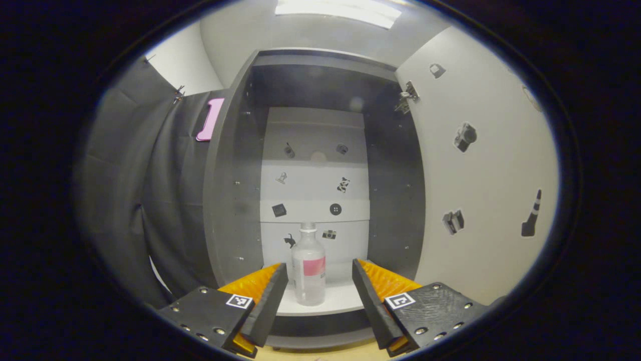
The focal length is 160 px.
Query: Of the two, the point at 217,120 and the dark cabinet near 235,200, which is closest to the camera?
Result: The point at 217,120.
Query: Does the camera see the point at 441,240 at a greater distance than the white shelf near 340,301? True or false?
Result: False.
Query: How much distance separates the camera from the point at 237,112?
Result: About 25 centimetres.
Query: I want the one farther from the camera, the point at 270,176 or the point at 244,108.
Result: The point at 270,176.
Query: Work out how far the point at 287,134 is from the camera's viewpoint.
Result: About 55 centimetres.
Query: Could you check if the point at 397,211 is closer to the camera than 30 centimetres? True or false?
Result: False.
